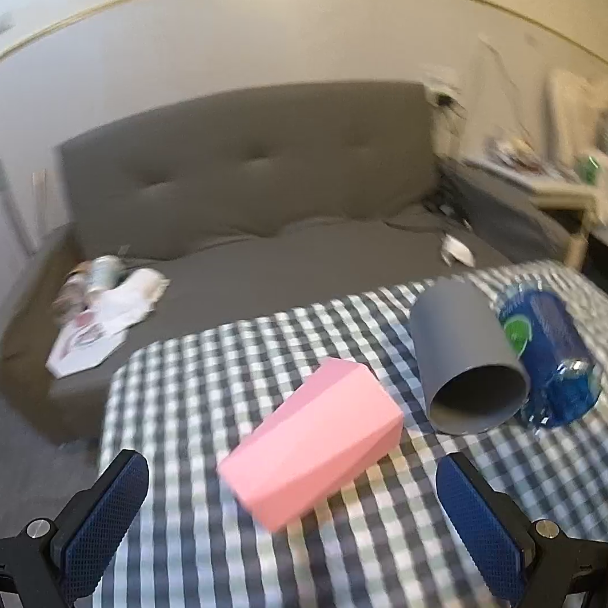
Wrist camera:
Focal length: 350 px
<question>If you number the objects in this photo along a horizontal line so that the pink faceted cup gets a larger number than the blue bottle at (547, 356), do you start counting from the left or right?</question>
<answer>right</answer>
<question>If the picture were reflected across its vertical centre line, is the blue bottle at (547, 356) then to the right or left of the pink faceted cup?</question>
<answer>left</answer>
